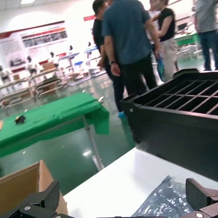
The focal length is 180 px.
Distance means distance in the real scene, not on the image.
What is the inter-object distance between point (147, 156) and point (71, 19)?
7228mm

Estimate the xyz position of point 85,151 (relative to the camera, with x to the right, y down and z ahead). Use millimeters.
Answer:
(-260, 473, 1988)

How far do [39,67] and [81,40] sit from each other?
193.6cm

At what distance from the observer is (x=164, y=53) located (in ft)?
8.01

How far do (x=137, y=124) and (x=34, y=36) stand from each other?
22.241ft

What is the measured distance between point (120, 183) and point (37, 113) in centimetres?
109.9

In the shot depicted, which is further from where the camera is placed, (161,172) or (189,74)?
(189,74)

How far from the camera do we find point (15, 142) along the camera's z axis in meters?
1.05

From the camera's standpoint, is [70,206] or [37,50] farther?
[37,50]

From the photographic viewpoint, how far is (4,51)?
228.27 inches

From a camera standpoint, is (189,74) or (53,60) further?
(53,60)

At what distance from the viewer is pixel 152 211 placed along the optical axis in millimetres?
357

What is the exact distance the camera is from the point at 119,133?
2.23 meters

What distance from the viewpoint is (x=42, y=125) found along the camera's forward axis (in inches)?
42.64

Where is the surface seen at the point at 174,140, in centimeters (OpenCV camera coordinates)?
(15.5, 7.5, 42.3)

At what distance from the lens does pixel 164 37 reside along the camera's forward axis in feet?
7.83

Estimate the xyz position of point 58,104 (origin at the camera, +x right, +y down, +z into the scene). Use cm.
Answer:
(-40.8, -3.9, 145.0)

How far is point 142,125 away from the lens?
0.50 m

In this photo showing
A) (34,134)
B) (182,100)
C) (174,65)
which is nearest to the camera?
(182,100)

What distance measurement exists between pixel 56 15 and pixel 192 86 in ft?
23.18

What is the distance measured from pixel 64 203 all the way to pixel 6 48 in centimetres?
674.9

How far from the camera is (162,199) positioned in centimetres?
37.3

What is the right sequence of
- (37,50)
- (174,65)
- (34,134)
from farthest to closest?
(37,50)
(174,65)
(34,134)
